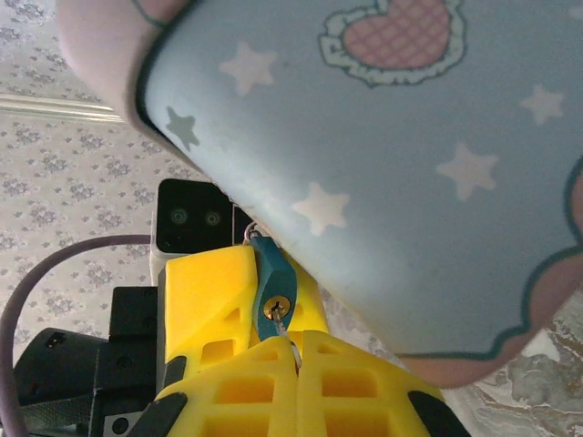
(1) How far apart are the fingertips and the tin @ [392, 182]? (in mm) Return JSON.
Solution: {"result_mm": 64}
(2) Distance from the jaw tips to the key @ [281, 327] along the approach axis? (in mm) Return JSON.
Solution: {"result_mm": 11}
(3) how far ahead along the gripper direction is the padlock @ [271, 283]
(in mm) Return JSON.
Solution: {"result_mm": 13}
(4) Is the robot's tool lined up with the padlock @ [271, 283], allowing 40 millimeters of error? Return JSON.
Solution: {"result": true}
